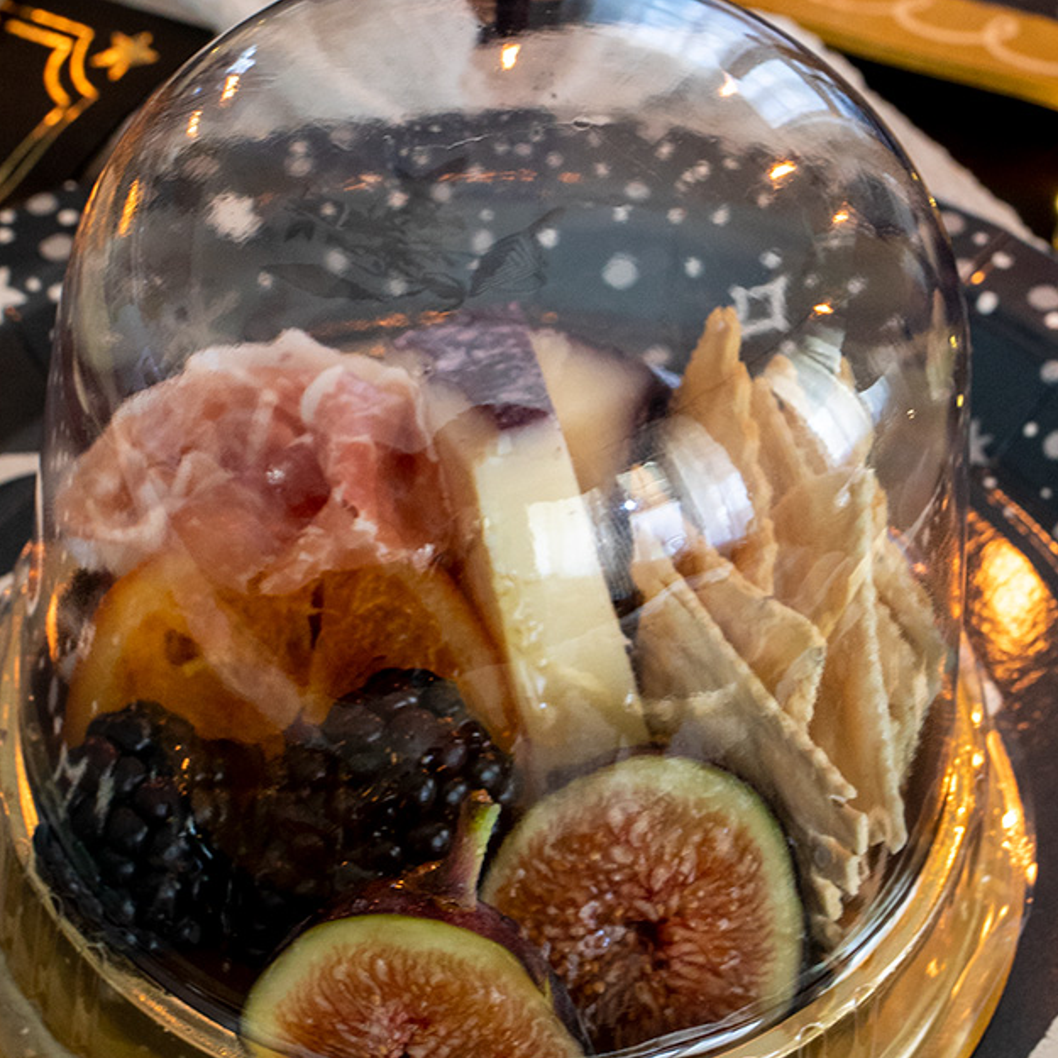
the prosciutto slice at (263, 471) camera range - 18.6 inches.
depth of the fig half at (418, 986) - 17.6 inches.
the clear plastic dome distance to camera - 17.9 inches.
